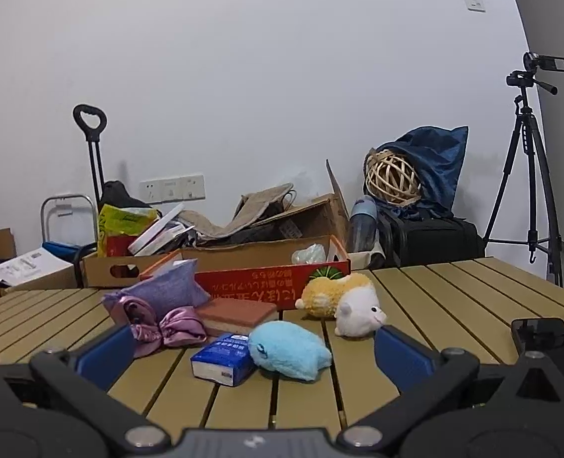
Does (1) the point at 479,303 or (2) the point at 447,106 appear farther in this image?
(2) the point at 447,106

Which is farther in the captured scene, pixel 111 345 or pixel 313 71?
pixel 313 71

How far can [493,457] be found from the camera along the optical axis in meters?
0.045

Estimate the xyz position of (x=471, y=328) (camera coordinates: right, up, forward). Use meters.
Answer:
(0.240, -0.121, 0.411)

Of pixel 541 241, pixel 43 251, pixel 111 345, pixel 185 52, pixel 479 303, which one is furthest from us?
pixel 185 52

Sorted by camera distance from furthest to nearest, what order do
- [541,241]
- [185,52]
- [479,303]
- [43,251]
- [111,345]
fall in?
1. [185,52]
2. [43,251]
3. [541,241]
4. [479,303]
5. [111,345]

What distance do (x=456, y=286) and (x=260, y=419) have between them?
42.6 centimetres

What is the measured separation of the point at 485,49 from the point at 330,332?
1357mm

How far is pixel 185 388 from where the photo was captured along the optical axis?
33.9 centimetres

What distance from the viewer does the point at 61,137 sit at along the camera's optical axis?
52.15 inches

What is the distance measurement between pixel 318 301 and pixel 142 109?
1.142 m

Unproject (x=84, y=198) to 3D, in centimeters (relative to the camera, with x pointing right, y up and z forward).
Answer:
(-79.2, 13.1, 134.7)

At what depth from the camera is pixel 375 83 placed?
4.082ft

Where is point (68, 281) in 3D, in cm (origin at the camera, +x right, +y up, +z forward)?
(-65.5, -15.8, 99.9)

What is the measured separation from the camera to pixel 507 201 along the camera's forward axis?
49.48 inches

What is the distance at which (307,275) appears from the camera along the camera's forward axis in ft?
1.774

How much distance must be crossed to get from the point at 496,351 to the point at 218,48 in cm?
130.4

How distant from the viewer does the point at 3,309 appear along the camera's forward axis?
2.057 ft

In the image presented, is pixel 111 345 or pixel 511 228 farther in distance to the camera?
pixel 511 228

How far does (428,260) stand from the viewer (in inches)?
35.96

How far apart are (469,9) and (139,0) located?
1.347 metres

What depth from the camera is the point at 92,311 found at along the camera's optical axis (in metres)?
0.603

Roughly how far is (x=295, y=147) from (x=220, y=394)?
106.6 centimetres
